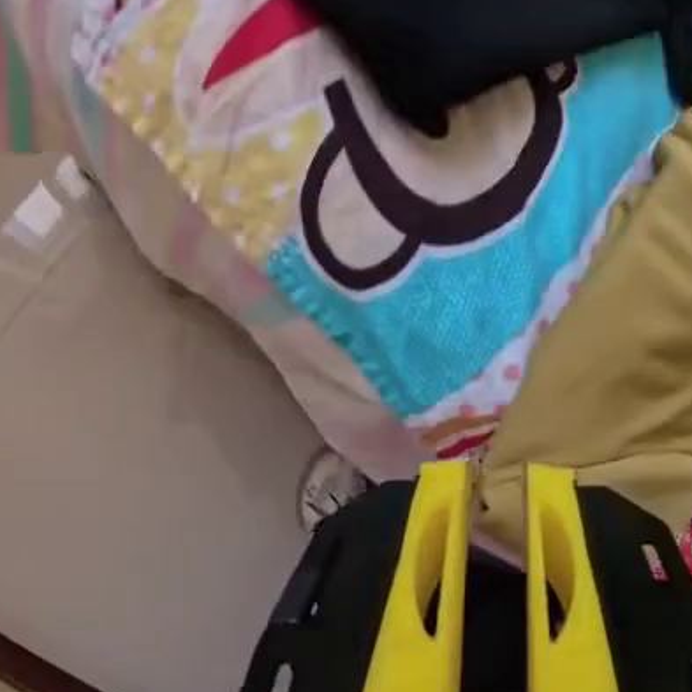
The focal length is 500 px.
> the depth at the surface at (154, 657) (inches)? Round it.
28 in
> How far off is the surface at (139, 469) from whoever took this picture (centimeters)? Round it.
71 cm
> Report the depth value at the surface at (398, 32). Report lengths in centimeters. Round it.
17 cm
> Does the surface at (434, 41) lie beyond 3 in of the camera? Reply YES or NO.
YES
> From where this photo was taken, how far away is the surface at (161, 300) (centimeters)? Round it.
71 cm
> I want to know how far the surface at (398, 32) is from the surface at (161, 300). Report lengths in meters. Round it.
0.61 m
